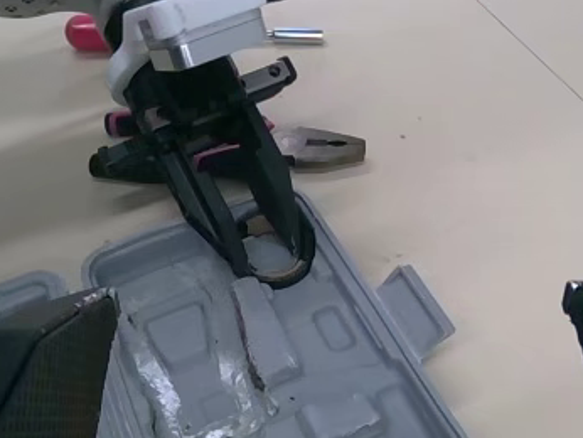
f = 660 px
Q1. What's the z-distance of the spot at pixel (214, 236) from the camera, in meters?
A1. Close to 0.319m.

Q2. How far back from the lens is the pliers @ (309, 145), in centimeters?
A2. That's 37.5cm.

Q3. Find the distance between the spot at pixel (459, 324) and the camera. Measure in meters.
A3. Roughly 0.308m from the viewpoint.

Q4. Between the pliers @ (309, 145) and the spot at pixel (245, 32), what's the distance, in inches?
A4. Just about 4.4in.

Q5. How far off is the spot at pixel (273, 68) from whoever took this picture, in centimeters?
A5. 35.4cm.

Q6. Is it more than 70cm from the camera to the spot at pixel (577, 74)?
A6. No.

